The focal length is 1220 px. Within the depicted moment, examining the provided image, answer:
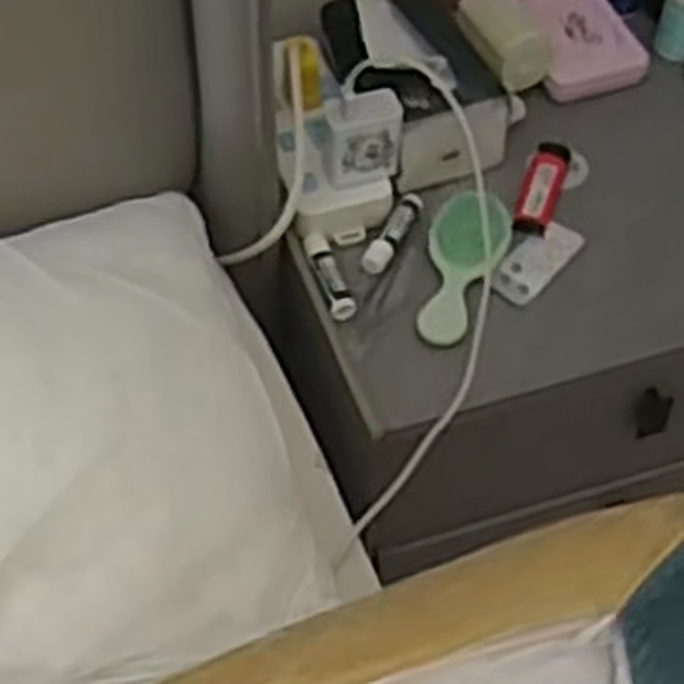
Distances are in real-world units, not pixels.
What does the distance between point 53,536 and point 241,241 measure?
0.283 m

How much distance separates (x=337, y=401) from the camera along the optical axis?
78.1cm

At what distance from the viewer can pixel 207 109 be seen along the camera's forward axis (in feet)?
2.381

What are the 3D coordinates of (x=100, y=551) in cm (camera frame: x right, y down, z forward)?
(-11.6, 10.1, 58.1)

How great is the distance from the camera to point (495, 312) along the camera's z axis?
2.689 ft

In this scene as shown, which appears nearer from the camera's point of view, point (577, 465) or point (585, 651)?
point (585, 651)

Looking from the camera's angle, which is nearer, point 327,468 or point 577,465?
point 327,468

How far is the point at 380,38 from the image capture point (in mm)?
851

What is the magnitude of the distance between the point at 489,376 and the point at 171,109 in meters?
0.264

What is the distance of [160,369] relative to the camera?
638mm

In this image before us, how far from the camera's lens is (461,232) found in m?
0.825

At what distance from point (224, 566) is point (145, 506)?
1.92 inches

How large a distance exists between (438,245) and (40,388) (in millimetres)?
328

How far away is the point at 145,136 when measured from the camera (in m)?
0.716

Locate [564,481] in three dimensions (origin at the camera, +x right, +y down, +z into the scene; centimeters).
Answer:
(15.5, 9.8, 85.9)

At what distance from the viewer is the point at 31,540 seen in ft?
1.877

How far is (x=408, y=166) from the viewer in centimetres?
86.6

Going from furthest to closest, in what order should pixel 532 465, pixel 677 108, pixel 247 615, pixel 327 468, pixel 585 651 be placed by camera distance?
pixel 677 108 > pixel 532 465 > pixel 327 468 > pixel 247 615 > pixel 585 651

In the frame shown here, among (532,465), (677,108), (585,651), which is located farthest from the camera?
(677,108)

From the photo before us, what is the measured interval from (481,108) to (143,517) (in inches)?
16.10

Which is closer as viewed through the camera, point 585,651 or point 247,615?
point 585,651

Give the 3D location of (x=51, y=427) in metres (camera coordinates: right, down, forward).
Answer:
(-0.143, 0.042, 0.597)

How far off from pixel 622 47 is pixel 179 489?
530mm
